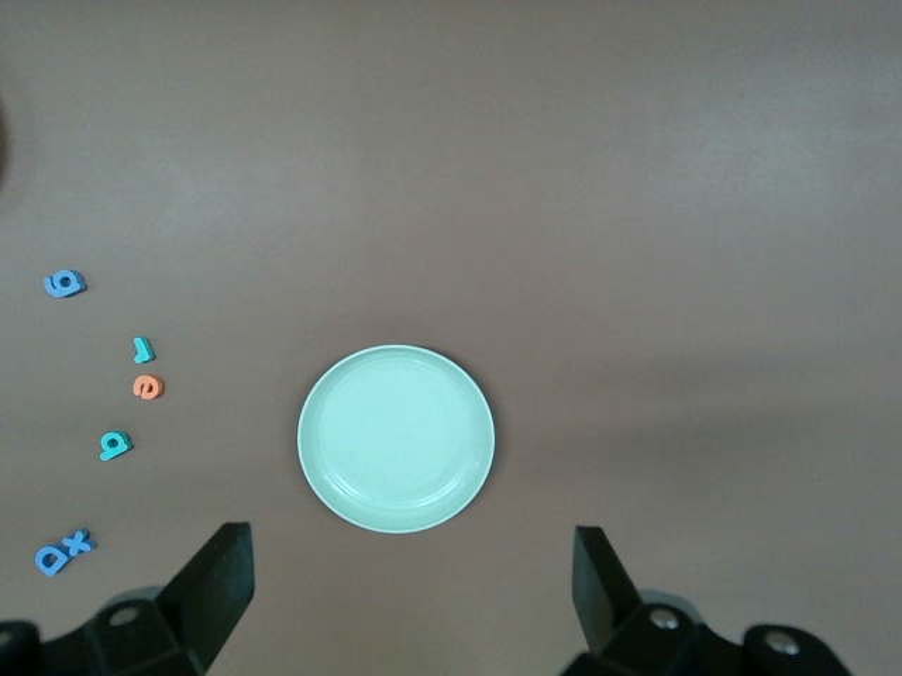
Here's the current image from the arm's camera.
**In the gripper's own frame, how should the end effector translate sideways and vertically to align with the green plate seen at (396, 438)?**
Left 46 mm, down 90 mm.

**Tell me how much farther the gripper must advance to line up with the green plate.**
Roughly 400 mm.

